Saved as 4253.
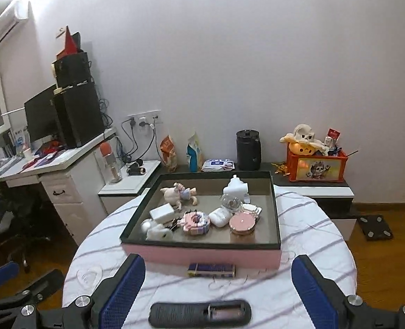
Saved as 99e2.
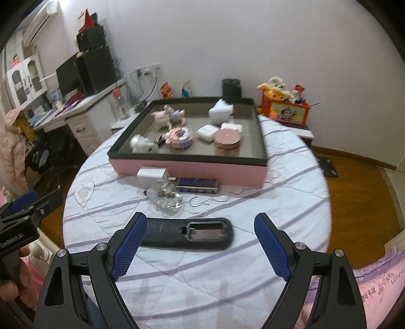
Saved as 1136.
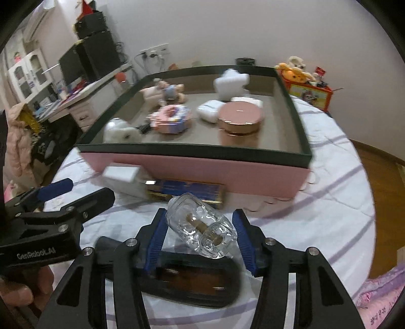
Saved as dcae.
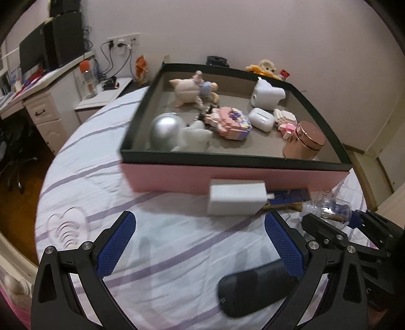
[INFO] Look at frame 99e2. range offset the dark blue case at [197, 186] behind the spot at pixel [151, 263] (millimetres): 68
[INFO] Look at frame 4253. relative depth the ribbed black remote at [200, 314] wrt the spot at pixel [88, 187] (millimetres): -901
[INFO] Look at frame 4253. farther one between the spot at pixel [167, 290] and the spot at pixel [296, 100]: spot at pixel [296, 100]
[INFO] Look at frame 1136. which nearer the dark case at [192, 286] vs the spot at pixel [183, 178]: dark case at [192, 286]
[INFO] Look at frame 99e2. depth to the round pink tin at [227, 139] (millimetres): 241
